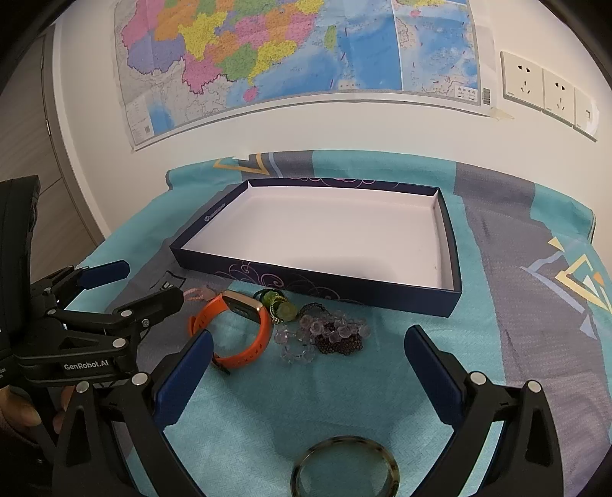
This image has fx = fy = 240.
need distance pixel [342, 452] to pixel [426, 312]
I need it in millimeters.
Close to 121 mm.
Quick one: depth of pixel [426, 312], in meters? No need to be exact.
Roughly 0.17 m from the viewpoint.
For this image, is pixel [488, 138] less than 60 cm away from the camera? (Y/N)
Y.
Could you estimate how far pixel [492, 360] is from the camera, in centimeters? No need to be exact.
Looks like 12 cm.
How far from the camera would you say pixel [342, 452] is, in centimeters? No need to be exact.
11 cm from the camera.
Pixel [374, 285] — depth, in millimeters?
It's about 167 mm away.
